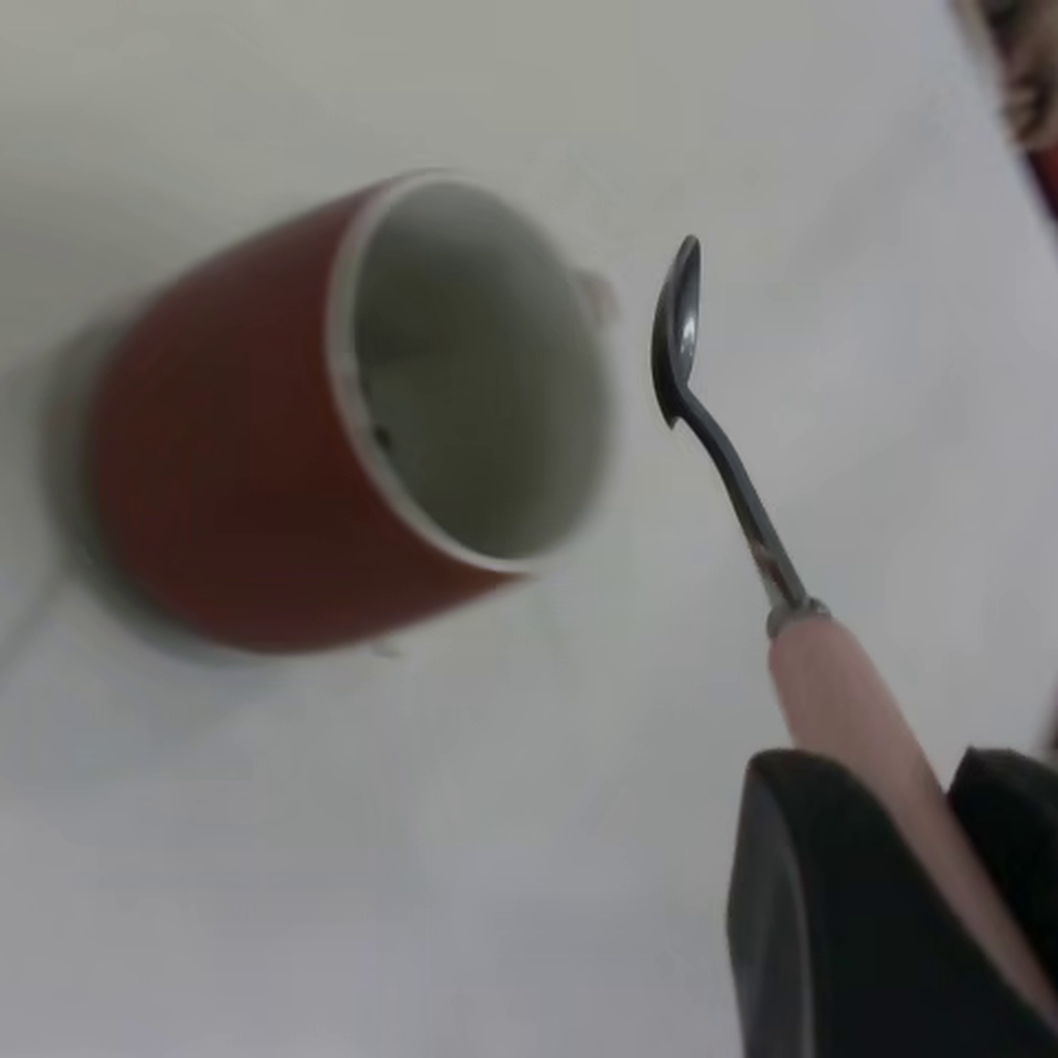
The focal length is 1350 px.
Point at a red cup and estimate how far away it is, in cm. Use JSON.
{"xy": [351, 419], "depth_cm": 23.1}
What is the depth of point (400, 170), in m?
0.389
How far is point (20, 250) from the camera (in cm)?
30.1
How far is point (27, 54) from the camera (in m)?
0.314
